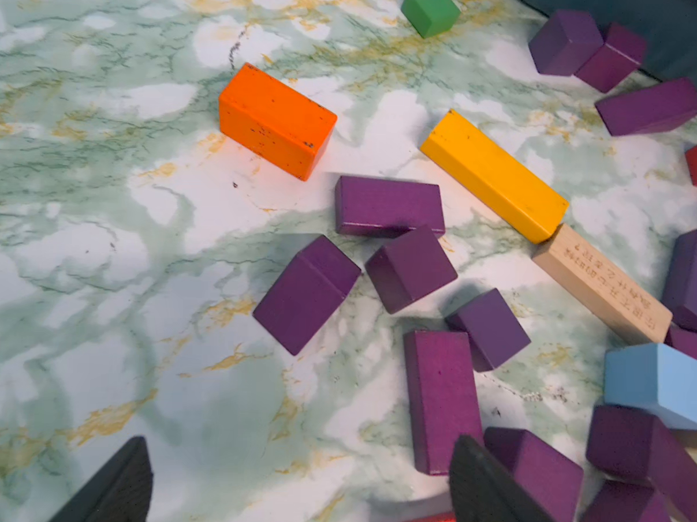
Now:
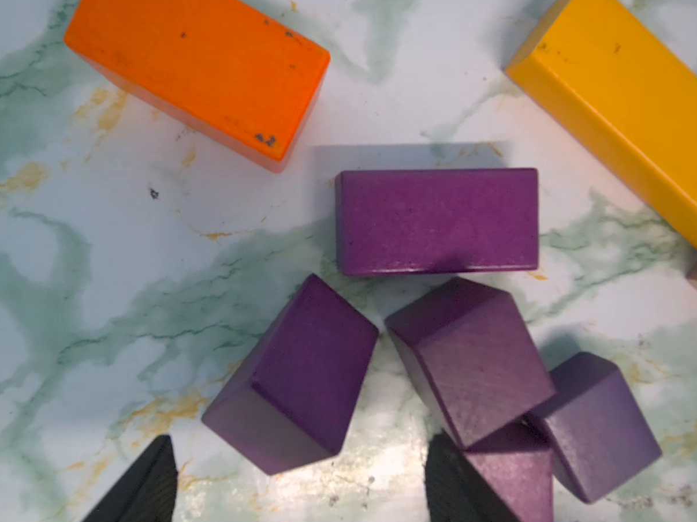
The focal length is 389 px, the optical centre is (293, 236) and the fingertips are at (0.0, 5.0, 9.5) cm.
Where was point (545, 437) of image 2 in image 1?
[463, 329]
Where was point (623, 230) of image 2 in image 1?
[492, 230]
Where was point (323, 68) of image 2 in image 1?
[334, 120]
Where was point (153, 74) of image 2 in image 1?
[258, 113]
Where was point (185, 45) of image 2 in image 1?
[273, 104]
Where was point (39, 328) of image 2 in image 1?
[157, 250]
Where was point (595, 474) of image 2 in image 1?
[493, 349]
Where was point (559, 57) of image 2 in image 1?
[442, 138]
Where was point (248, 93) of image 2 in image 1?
[300, 125]
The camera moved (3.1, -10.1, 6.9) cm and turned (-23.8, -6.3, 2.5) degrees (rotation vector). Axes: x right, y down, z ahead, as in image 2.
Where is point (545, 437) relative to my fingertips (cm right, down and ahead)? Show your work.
In image 1: (463, 329)
Lens distortion: small
With the camera's turn undone = (463, 329) rotated by (23.8, 6.3, -2.5) degrees = (516, 156)
Shift in y = 156 - 437 = -281 px
Pixels from centre = 156 - 236 = -80 px
Depth = (focal length * move down - pixels from centre * move ahead) / shift = (389 * (-10.1) - (-80) * 6.9) / (-281) = (-3928.9 - (-552)) / (-281) = -3376.9 / (-281) = 12.0 cm
Right of the camera ≈ 7.8 cm
Down from the camera ≈ 5.8 cm
Offset = (right, down, depth) - fingertips = (7.8, 5.8, 12.0) - (0.0, 5.0, 9.5) = (7.8, 0.8, 2.5) cm
If I closed now, would that point be between the fingertips? no
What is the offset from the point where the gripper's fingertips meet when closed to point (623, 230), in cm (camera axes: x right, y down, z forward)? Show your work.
In image 1: (492, 230)
Lens distortion: small
With the camera's turn undone = (492, 230) rotated by (23.8, 6.3, -2.5) degrees = (572, 38)
Shift in y = 38 - 230 = -192 px
Pixels from centre = 38 - 236 = -198 px
Depth = (focal length * move down - pixels from centre * move ahead) / shift = (389 * (-10.1) - (-198) * 6.9) / (-192) = (-3928.9 - (-1366.2)) / (-192) = -2562.7 / (-192) = 13.3 cm
Right of the camera = (x - centre x) * depth / focal length = (623 - 293) * 13.3 / 389 = 11.3 cm
Down from the camera = (y - centre y) * depth / focal length = (230 - 236) * 13.3 / 389 = -0.2 cm
Offset = (right, down, depth) - fingertips = (11.3, -0.2, 13.3) - (0.0, 5.0, 9.5) = (11.3, -5.2, 3.8) cm
If I closed now, would that point be between the fingertips? no
